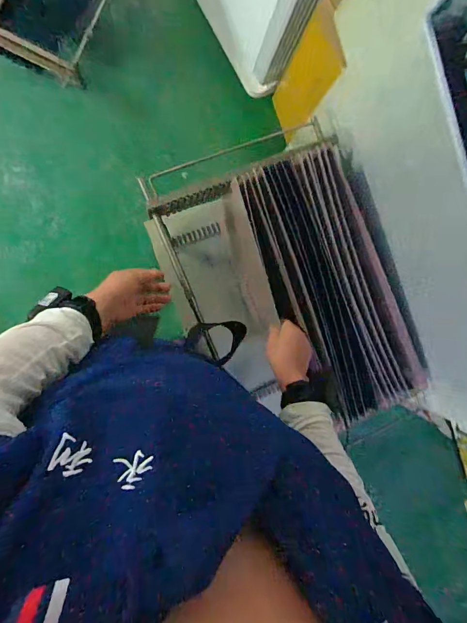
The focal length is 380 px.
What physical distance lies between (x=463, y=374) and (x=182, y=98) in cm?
149.1

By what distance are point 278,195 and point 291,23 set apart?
28.59 inches

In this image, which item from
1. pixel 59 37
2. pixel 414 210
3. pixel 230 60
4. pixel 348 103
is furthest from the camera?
pixel 230 60

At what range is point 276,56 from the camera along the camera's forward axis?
4.050ft

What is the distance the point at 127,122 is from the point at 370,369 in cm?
136.3

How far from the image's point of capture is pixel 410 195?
649 mm

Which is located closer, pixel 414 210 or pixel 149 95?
pixel 414 210

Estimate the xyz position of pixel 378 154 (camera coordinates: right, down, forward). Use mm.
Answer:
(267, -288, 692)

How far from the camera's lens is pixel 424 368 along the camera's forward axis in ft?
2.504

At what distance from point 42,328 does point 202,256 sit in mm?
556

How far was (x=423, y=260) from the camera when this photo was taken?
671 millimetres

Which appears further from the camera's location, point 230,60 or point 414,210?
point 230,60

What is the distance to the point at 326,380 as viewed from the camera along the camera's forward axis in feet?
2.388

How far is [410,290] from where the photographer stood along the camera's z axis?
738 millimetres

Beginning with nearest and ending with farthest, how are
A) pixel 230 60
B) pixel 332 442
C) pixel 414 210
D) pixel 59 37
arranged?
1. pixel 332 442
2. pixel 414 210
3. pixel 59 37
4. pixel 230 60

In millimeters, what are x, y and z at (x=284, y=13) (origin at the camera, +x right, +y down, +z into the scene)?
(142, -826, 1045)

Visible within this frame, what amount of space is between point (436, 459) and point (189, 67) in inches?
64.93

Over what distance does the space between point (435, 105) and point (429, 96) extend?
0.055 ft

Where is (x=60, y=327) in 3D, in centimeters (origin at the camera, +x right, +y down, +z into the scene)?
(-21.3, 1.9, 46.3)

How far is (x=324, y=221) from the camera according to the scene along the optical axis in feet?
2.340

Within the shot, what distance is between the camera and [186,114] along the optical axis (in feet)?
5.236

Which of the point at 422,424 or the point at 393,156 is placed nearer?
the point at 393,156

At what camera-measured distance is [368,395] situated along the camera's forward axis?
74.3cm
